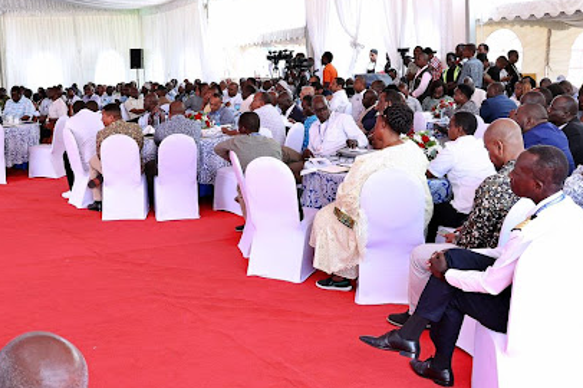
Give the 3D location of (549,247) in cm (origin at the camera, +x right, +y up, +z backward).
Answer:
(99, -21, -305)

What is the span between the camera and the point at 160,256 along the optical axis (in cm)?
631

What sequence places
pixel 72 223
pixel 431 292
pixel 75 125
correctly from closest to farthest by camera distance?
pixel 431 292, pixel 72 223, pixel 75 125

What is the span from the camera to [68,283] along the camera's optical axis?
18.3ft

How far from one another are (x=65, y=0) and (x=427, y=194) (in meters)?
20.5

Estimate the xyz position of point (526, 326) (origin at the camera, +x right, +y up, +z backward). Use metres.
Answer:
(0.94, -0.53, -3.17)

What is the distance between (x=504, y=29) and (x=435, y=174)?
30.5 feet

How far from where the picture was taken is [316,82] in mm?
14089

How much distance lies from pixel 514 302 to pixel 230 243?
12.7 ft

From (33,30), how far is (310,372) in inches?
884

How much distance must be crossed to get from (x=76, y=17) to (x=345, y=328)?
22549 millimetres

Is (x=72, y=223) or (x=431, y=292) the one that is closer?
(x=431, y=292)

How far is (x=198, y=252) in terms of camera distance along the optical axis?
6.45m

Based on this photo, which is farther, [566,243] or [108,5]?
[108,5]

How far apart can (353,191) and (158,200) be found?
3.43 metres

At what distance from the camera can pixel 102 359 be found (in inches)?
163

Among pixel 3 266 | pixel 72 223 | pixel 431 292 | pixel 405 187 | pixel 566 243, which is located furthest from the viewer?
pixel 72 223

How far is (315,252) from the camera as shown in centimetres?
536

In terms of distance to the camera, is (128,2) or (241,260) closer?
(241,260)

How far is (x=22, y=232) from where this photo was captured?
743 centimetres

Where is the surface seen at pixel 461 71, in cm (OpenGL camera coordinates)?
(241, 175, -1107)

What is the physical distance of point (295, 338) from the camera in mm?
4421

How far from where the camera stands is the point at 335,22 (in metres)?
16.5
